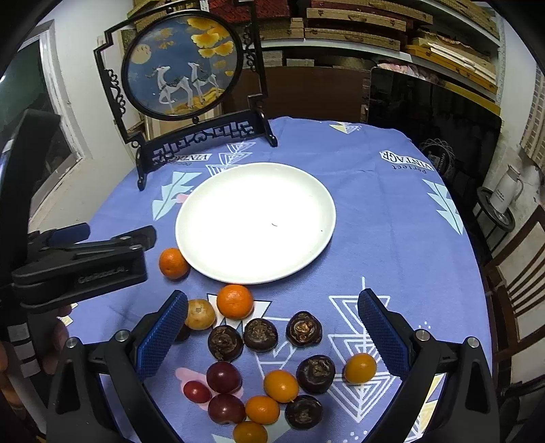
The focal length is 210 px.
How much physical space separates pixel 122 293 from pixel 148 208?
8.24 inches

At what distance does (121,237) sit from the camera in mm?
107

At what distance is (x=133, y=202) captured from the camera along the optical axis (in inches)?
17.04

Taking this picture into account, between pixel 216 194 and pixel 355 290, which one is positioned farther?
pixel 216 194

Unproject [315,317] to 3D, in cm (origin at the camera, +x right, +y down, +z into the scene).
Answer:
(5.2, 10.7, 24.4)

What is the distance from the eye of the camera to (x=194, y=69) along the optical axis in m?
0.365

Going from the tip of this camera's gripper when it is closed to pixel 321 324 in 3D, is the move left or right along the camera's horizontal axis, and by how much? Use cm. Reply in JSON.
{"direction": "right", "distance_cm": 5.8}

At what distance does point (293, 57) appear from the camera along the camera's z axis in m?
0.897

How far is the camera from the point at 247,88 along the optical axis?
3.295 feet

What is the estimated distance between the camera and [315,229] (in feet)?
1.049

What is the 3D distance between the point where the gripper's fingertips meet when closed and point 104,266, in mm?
103

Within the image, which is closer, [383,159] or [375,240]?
[375,240]

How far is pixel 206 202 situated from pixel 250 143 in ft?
0.877

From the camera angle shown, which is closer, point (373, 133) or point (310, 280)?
point (310, 280)

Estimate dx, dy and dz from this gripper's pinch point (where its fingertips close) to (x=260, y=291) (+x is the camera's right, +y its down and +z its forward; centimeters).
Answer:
(-1.9, 4.2, 14.4)

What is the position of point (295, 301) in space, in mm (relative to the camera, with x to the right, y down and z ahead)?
(28, 89, 260)

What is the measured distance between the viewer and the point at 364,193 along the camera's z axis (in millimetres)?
375

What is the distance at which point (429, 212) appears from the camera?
0.323 metres

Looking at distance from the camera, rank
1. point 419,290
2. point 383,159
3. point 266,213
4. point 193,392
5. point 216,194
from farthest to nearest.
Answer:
point 383,159
point 216,194
point 266,213
point 419,290
point 193,392

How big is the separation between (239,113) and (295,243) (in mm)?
404

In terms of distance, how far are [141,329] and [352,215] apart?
34.1 centimetres

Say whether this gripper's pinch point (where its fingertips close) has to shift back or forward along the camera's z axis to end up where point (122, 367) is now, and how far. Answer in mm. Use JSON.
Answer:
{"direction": "back", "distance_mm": 83}

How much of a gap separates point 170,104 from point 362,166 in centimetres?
49.0

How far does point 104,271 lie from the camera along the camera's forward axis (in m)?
0.082

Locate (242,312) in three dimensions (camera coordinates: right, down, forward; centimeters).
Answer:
(-3.7, 9.4, 23.1)

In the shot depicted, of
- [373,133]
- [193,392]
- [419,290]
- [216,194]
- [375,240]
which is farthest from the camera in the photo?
[373,133]

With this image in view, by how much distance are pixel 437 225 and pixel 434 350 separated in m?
0.354
